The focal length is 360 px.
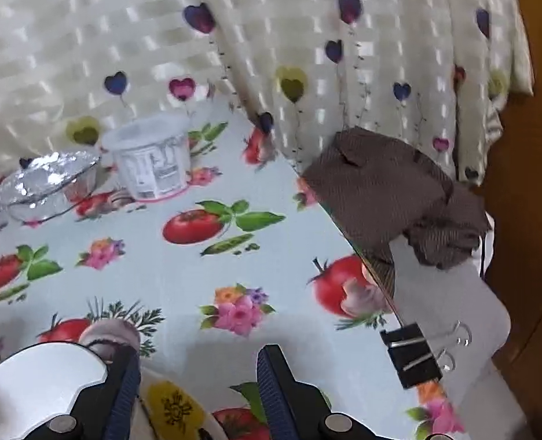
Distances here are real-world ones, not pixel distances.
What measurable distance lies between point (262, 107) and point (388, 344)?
484mm

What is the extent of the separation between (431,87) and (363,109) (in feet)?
0.570

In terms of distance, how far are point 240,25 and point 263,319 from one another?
475mm

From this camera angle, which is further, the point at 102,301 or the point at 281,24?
the point at 281,24

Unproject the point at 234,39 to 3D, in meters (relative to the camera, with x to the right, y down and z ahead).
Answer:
(-0.046, -0.303, 0.541)

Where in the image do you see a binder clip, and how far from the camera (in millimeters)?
(416, 354), 227 millimeters

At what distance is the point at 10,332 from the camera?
25.6cm

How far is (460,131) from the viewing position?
29.22 inches

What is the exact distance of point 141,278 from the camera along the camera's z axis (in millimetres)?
313

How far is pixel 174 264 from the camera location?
1.078ft

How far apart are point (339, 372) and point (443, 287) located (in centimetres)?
42.5

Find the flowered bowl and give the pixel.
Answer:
(196, 437)

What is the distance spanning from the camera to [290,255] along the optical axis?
1.081 feet

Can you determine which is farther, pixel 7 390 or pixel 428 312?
pixel 428 312

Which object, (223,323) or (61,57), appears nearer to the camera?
(223,323)

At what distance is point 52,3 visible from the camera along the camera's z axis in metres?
0.455

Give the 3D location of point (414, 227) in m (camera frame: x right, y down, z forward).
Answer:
(0.259, 0.008, 0.602)

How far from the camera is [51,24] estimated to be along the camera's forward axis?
1.553 ft

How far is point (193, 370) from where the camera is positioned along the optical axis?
22.8cm
